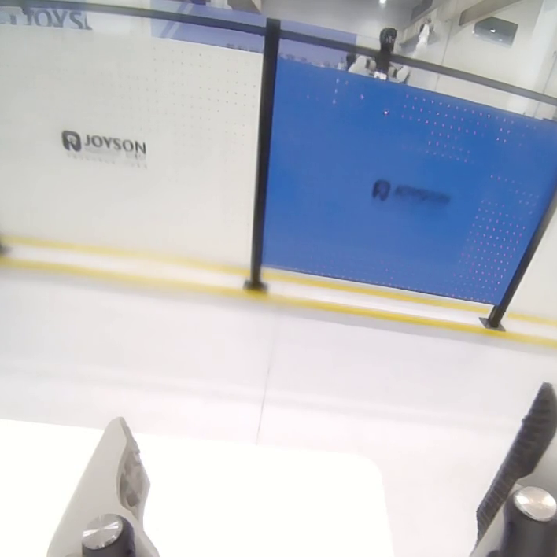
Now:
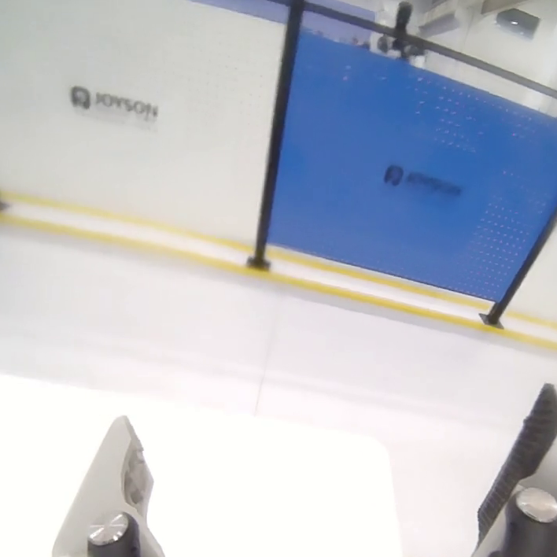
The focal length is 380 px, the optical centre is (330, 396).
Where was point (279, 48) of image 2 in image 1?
[259, 77]
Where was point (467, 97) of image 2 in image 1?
[448, 107]
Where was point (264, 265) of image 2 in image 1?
[261, 287]
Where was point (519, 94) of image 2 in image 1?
[502, 99]
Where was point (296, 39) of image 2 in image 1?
[274, 67]
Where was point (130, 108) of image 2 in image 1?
[120, 147]
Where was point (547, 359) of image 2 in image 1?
[552, 358]
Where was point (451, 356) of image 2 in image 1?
[454, 363]
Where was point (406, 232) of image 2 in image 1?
[399, 244]
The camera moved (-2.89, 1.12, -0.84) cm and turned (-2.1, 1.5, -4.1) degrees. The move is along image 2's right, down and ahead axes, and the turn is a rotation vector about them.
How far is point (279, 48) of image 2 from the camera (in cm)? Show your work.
In image 1: (259, 77)
Lens distortion: too large to triangulate
Depth ≈ 151.9 cm
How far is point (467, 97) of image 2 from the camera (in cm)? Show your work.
In image 1: (448, 107)
Lens distortion: too large to triangulate
Depth ≈ 162.0 cm
